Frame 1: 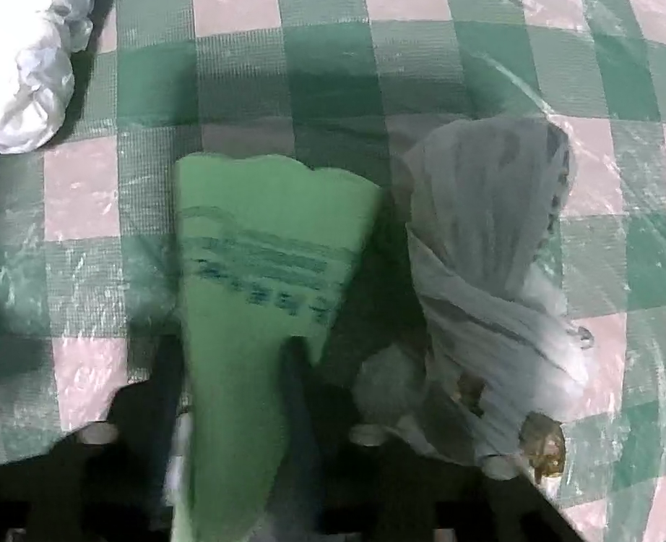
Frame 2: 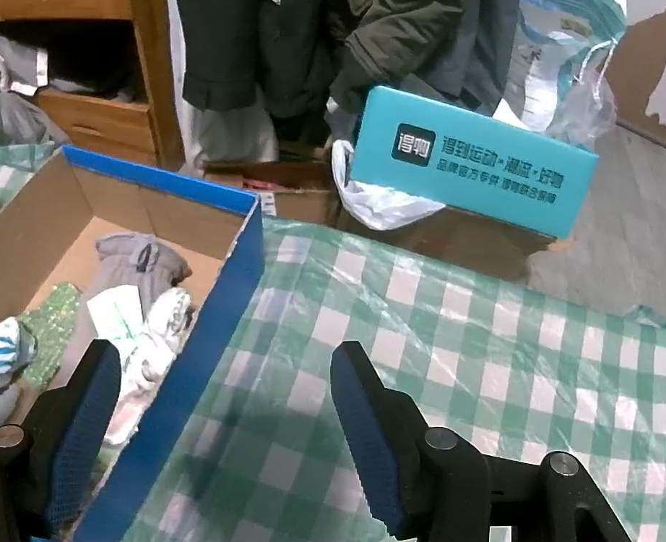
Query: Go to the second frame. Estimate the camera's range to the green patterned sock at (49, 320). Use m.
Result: The camera is 0.373 m from the green patterned sock at (49, 320).
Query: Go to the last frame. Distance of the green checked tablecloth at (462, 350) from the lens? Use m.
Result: 0.434 m or so.
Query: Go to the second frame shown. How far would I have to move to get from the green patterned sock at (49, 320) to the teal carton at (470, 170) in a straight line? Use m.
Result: Close to 0.538 m.
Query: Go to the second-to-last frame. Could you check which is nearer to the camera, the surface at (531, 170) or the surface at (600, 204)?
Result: The nearer one is the surface at (531, 170).
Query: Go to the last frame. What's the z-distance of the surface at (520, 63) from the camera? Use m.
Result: Its depth is about 0.527 m.
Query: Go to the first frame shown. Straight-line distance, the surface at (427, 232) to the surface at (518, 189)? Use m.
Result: My estimate is 0.026 m.
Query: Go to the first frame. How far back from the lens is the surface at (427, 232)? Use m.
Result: It's about 0.108 m away.
